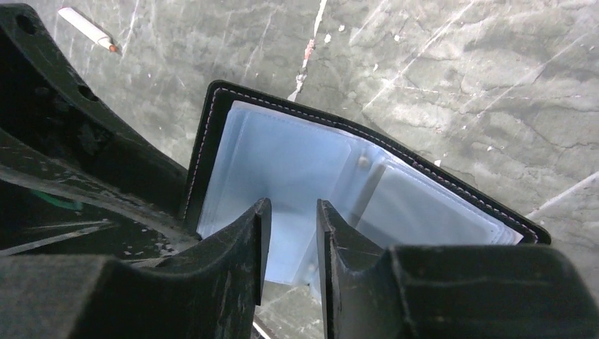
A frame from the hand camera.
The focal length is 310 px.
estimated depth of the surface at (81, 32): 319 mm.
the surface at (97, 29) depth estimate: 290 mm.
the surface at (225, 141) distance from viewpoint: 137 mm.
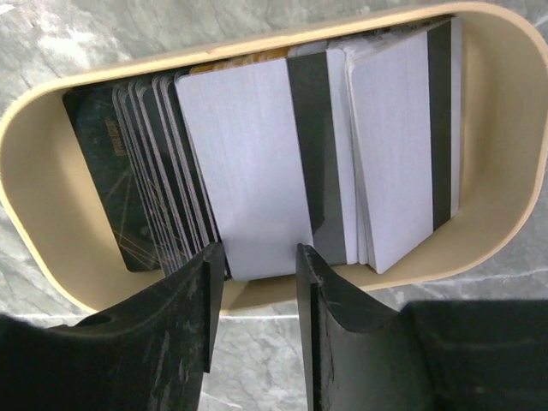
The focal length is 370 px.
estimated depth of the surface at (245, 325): 219 mm.
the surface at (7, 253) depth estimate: 188 mm.
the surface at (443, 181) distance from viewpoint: 152 mm.
